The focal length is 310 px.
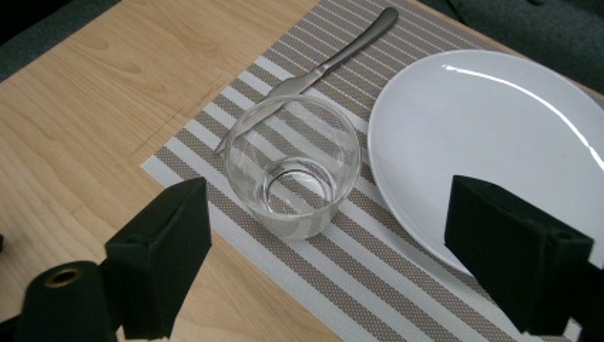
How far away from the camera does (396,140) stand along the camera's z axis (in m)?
0.254

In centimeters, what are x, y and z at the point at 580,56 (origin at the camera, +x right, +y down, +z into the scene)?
(105.4, -43.6, 115.9)

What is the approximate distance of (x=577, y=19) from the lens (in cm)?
122.8

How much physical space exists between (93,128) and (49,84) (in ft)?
0.237

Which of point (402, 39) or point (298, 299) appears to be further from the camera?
point (402, 39)

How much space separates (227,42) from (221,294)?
233 mm

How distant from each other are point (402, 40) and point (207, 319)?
0.301 meters

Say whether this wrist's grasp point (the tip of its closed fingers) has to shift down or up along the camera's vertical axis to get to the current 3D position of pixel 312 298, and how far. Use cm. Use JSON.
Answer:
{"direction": "down", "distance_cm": 8.0}

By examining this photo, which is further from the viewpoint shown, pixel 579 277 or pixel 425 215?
pixel 425 215

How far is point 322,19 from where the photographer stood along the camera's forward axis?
317 mm

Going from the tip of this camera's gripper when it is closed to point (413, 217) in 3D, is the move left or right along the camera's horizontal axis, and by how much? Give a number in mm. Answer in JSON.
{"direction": "right", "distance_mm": 74}

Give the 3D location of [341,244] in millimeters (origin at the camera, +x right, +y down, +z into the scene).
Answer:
(30, 54, 230)

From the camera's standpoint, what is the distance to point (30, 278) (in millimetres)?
222

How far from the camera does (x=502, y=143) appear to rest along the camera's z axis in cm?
25.7

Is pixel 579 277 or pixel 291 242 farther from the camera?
pixel 291 242

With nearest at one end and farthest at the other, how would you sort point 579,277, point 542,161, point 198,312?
1. point 579,277
2. point 198,312
3. point 542,161

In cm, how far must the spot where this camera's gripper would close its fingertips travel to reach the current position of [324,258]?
12.7

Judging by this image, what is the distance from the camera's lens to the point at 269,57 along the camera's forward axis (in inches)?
11.72

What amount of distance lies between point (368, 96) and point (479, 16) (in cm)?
128.7

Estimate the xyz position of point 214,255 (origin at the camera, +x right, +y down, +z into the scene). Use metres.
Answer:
(-0.063, 0.062, 0.227)

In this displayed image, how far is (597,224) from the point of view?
22.3 centimetres

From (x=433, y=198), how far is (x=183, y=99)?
231 millimetres

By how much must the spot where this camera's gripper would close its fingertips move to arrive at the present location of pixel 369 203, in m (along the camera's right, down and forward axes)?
(0.045, 0.016, 0.130)

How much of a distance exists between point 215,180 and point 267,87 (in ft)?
0.323

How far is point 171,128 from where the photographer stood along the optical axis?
0.268m

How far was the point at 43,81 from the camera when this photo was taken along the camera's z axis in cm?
28.9

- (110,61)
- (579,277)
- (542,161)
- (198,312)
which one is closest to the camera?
(579,277)
